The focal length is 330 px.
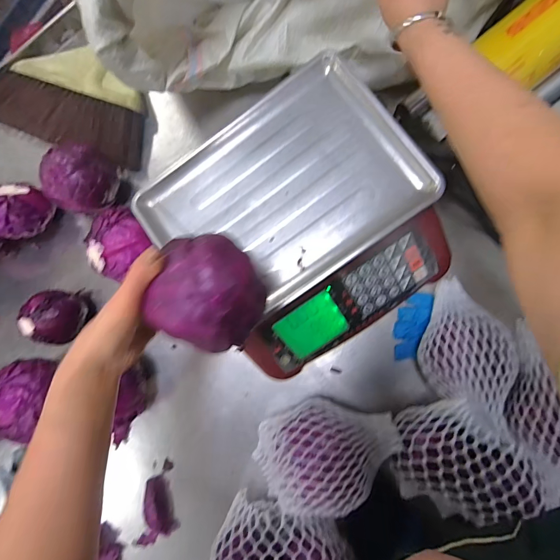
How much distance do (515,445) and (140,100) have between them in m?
0.753

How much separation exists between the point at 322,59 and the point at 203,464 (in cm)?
61.1

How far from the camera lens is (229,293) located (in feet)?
0.877

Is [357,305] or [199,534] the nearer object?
[357,305]

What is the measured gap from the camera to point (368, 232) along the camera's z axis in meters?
0.403

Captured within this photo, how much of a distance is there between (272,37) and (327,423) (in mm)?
542

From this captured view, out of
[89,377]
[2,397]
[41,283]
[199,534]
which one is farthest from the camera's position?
[41,283]

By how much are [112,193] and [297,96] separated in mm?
333

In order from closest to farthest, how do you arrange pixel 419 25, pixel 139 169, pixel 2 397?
pixel 419 25
pixel 2 397
pixel 139 169

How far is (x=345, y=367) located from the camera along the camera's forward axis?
513 millimetres

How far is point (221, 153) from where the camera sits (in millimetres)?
441

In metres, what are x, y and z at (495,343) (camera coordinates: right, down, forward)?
(0.260, 0.077, 0.394)

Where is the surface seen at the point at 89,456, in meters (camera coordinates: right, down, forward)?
(-0.169, 0.156, 0.289)

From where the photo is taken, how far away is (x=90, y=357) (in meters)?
0.278

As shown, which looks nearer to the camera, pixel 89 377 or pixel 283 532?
pixel 89 377

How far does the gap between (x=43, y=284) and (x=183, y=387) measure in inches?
14.23

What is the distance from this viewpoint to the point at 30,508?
25.7cm

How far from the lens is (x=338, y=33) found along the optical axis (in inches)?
19.22

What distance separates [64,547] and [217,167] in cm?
42.2

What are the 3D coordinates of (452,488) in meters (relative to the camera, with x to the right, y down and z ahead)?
(0.202, 0.244, 0.382)

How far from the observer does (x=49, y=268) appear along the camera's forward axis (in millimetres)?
629

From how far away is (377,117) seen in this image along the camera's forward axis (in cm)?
40.9

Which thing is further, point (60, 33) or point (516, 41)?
point (60, 33)
